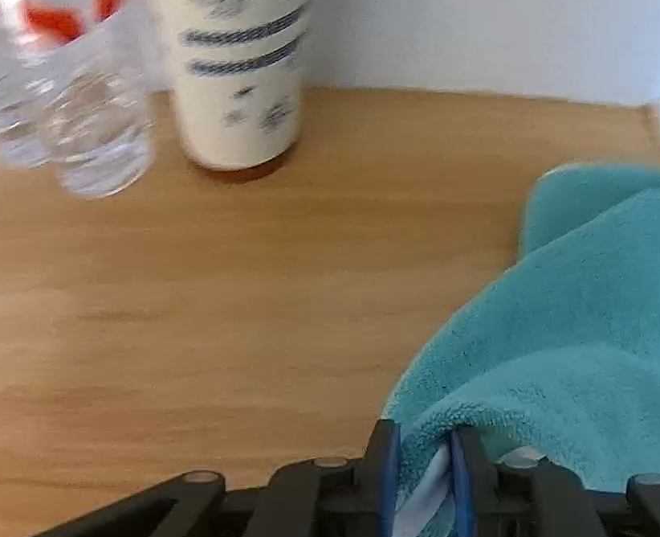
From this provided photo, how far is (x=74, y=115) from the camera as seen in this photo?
29.7 centimetres

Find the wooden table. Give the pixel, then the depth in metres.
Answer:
(106, 348), 0.279 metres

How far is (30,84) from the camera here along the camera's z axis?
28.9 cm

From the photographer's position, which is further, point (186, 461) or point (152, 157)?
point (152, 157)

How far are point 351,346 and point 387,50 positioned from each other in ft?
0.66

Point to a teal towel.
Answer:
(628, 334)

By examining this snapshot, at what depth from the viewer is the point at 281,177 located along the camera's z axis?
1.104 feet

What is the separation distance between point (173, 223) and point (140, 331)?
0.07 m

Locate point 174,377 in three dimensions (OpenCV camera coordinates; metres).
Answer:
(-0.074, 0.050, 0.272)

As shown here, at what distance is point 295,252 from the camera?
0.31m

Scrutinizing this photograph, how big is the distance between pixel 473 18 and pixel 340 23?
3.30 inches

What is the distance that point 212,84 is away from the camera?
0.29 m

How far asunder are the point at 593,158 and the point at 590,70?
0.243ft

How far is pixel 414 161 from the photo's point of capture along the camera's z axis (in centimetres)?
34.2

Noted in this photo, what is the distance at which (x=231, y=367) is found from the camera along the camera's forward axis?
0.901ft

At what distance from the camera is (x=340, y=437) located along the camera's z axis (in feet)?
0.84

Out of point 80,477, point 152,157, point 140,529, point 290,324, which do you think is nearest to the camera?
point 140,529

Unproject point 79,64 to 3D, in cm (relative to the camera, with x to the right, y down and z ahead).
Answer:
(-12.9, -10.0, 26.9)

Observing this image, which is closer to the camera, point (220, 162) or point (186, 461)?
point (186, 461)
